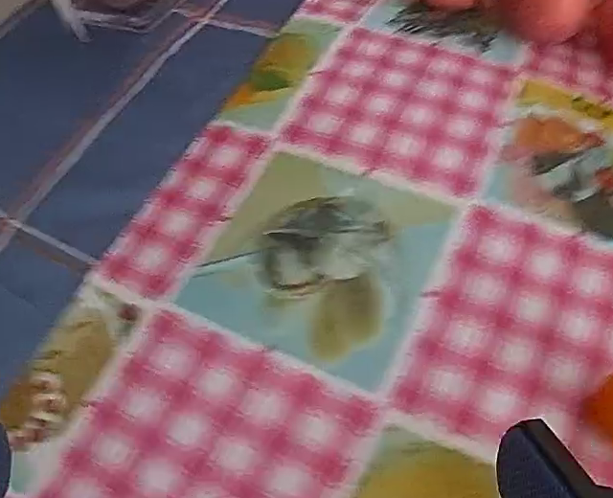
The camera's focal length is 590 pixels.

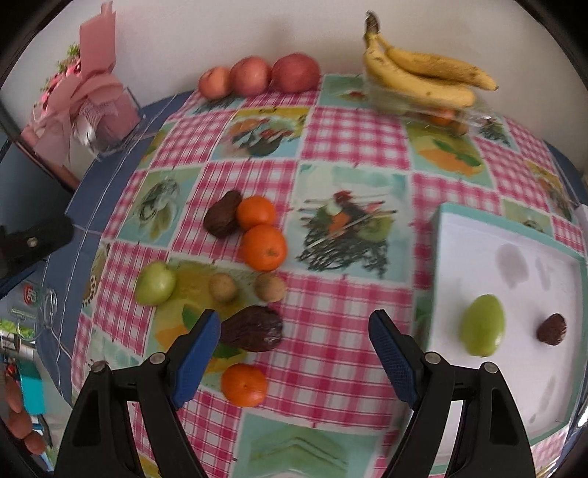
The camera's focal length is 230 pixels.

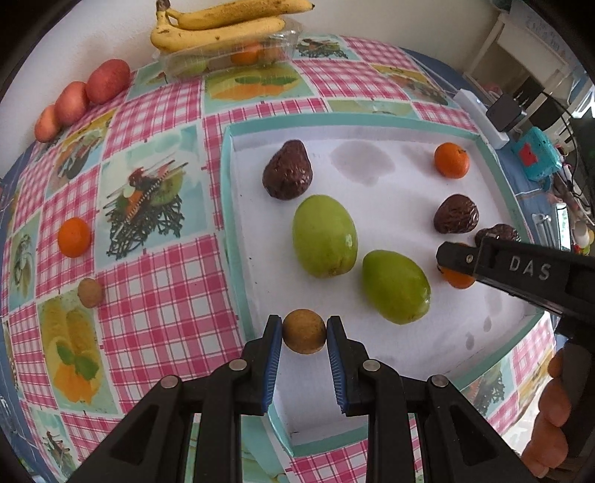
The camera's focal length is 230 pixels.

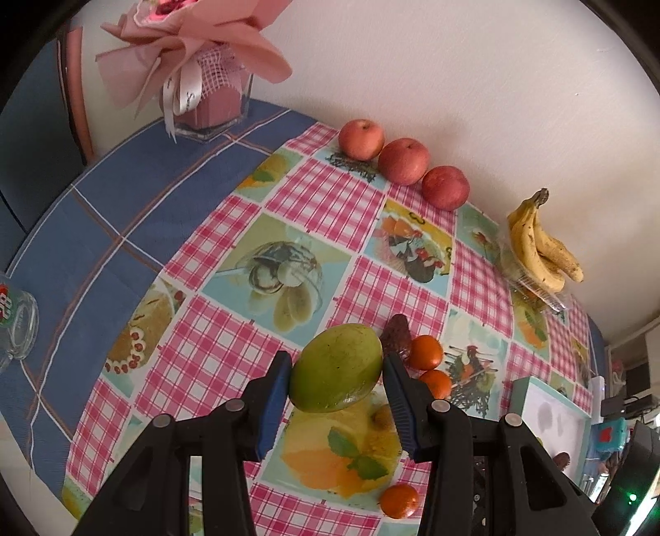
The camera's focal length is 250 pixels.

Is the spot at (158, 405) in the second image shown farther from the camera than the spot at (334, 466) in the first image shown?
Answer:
No
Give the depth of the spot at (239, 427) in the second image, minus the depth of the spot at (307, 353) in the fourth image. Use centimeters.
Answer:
3.9 cm
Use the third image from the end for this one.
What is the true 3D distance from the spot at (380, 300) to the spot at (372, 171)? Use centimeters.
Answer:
12.9 cm
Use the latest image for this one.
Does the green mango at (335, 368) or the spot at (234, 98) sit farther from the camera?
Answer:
The spot at (234, 98)
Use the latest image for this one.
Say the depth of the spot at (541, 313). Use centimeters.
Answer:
33.8 cm
